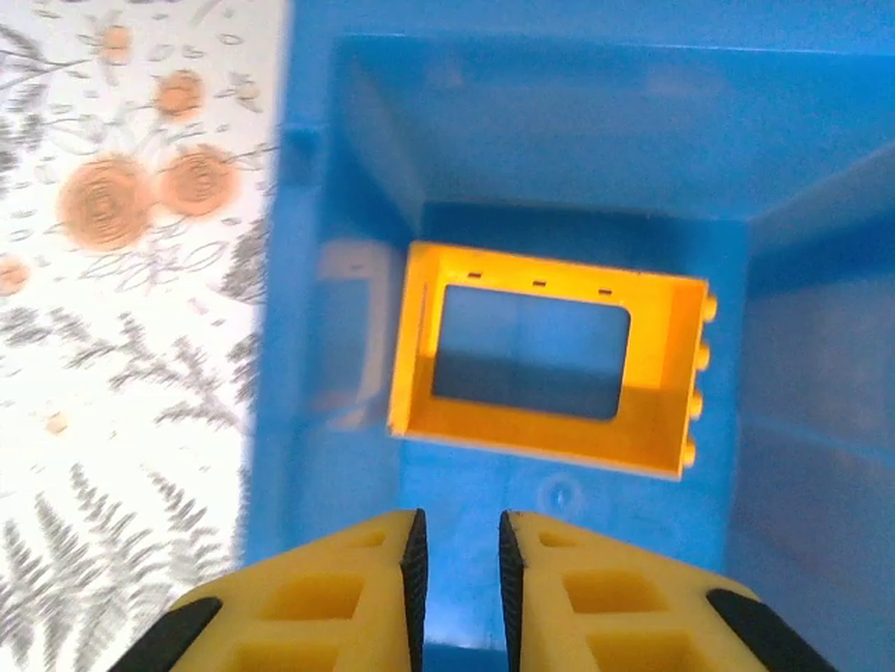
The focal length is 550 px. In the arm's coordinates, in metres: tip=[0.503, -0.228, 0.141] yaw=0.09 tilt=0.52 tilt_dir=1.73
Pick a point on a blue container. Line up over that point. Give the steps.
Blue container: at (691, 139)
Where the gripper would land: (473, 446)
Offset right in the picture ≈ 0.060 m
Offset up in the picture ≈ 0.089 m
Picture right, in the arm's axes = (cos(yaw), sin(yaw)) = (cos(0.09), sin(0.09)) = (0.996, 0.090)
Picture up, in the arm's axes = (-sin(yaw), cos(yaw)) = (-0.090, 0.996)
Move = offset right * picture right + offset up * picture up = 0.060 * (0.996, 0.090) + 0.089 * (-0.090, 0.996) = (0.052, 0.094) m
Goal = tip + move = (0.503, -0.228) + (0.052, 0.094) = (0.555, -0.134) m
Distance to move = sqrt(0.052^2 + 0.094^2) = 0.107 m
Lined up to begin with (within 0.02 m)? 0.107 >= 0.02, so no
